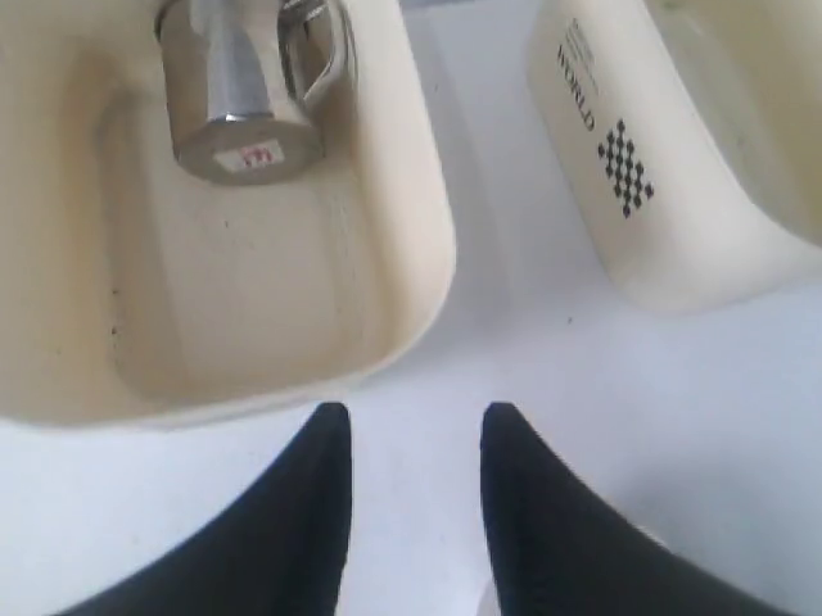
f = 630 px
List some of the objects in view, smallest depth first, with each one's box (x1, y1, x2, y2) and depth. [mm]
- beige plastic bin: [529, 0, 822, 313]; 282 mm
- stainless steel mug: [158, 0, 349, 186]; 317 mm
- beige plastic bin: [0, 0, 456, 425]; 360 mm

